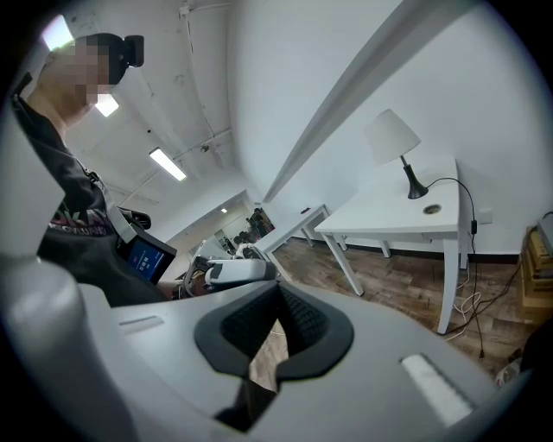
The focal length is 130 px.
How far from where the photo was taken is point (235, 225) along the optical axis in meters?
4.56

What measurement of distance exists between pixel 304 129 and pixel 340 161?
1.356 ft

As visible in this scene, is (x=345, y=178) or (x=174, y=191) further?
(x=174, y=191)

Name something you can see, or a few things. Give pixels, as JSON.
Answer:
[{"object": "lamp", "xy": [397, 142]}]

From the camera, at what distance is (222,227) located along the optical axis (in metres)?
4.39

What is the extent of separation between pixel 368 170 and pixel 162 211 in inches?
190.23

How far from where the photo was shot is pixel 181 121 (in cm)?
164.9

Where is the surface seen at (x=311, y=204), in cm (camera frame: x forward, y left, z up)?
(189.9, -49.6, 19.8)

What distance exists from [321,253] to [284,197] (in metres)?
1.28

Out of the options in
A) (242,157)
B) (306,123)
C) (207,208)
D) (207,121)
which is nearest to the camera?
(306,123)

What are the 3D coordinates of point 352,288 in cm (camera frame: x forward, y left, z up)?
(105.5, -71.4, -68.2)

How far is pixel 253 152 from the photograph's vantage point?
221.9cm

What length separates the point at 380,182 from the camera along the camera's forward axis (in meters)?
0.83

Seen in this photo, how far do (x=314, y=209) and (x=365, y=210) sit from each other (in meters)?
1.10

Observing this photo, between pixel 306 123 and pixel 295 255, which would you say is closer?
pixel 306 123

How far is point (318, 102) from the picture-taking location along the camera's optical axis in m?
0.71

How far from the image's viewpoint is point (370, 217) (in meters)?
0.53

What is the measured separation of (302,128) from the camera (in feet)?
3.25
